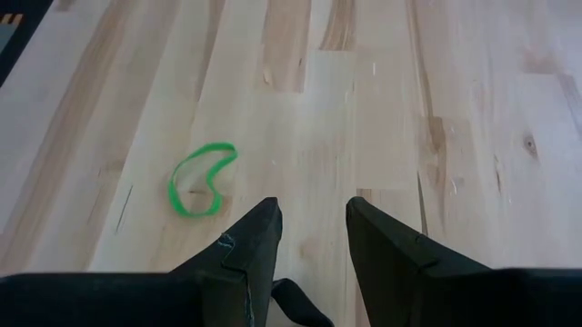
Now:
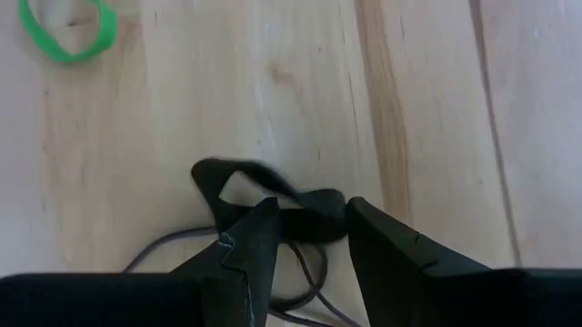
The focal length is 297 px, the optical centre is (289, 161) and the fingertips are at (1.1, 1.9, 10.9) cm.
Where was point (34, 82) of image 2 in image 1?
[159, 220]
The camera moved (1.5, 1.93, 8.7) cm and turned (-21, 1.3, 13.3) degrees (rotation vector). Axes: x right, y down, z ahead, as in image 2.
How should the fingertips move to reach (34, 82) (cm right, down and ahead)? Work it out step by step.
In image 1: (159, 220)
Lens distortion: small
Corrected for the turn = (159, 220) rotated by (21, -1.3, -13.3) degrees = (158, 140)
Disparity in x = 158 − 34 = 124 px
Pixels from centre = 158 − 289 = -131 px
Depth = (focal length × move right − pixels from centre × move ahead) / disparity = (297 × 1.5 − (-131) × 8.7) / 124 = (445.5 − (-1139.7)) / 124 = 1585.2 / 124 = 12.8 cm
Right of the camera ≈ -11.2 cm
Down from the camera ≈ -3.5 cm
Offset = (right, down, depth) − fingertips = (-11.2, -3.5, 12.8) − (1.1, 1.9, 10.9) = (-12.3, -5.4, 1.9) cm
Would closing now pinch that exact spot? no
